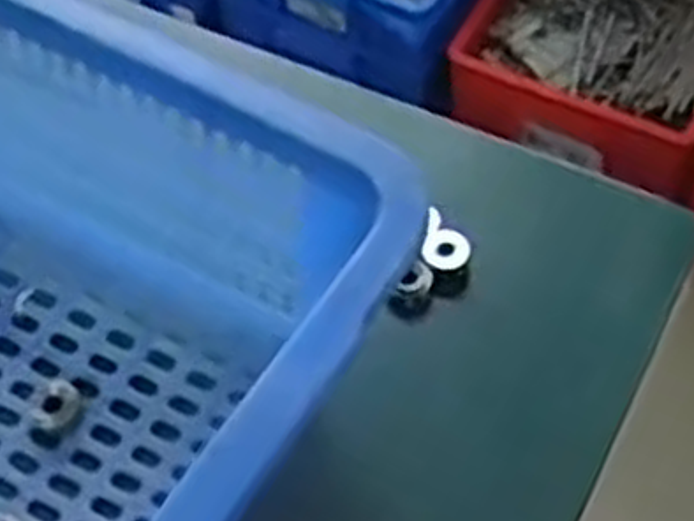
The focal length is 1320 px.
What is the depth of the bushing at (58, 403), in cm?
51.3
